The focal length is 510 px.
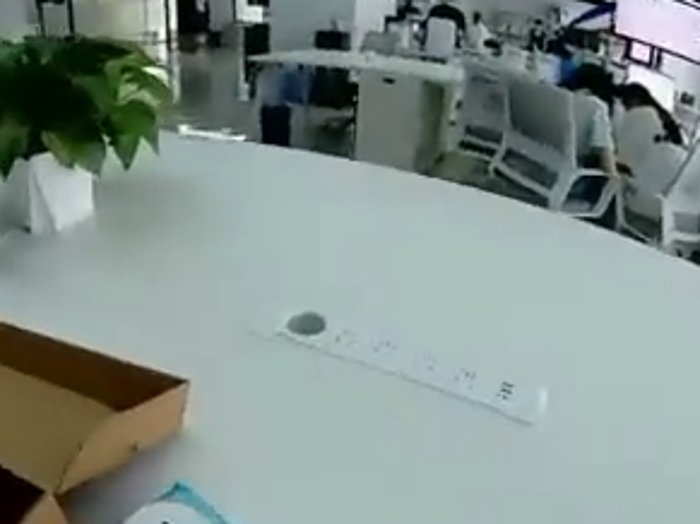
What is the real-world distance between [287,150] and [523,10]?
18.885 feet

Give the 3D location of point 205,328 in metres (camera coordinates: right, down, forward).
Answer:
(-0.144, 0.067, 0.493)

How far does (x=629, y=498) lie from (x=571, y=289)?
354mm

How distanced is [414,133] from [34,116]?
2.761 meters

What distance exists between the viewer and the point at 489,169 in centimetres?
251.8

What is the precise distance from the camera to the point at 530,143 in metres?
2.309

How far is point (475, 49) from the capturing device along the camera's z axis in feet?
17.000

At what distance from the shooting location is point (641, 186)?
2159mm

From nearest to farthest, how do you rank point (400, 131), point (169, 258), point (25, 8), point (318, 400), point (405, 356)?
point (318, 400) < point (405, 356) < point (169, 258) < point (400, 131) < point (25, 8)

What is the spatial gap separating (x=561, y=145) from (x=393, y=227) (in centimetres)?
169.5

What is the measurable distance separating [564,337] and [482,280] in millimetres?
141

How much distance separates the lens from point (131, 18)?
17.477 feet

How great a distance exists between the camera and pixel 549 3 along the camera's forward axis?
5.332m

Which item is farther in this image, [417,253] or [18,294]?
[417,253]

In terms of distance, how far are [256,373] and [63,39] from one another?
20.30 inches

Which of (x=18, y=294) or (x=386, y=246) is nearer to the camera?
(x=18, y=294)

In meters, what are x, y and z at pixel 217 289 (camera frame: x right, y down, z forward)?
(-0.149, 0.031, 0.562)

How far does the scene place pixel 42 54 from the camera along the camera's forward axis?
1.759ft

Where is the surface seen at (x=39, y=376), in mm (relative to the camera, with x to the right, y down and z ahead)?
(-264, 97, 371)

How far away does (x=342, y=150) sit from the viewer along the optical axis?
404.0 cm

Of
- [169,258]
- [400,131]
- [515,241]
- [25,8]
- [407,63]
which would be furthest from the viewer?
[25,8]

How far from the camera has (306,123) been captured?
4.209m

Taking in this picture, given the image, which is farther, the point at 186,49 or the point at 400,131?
the point at 186,49
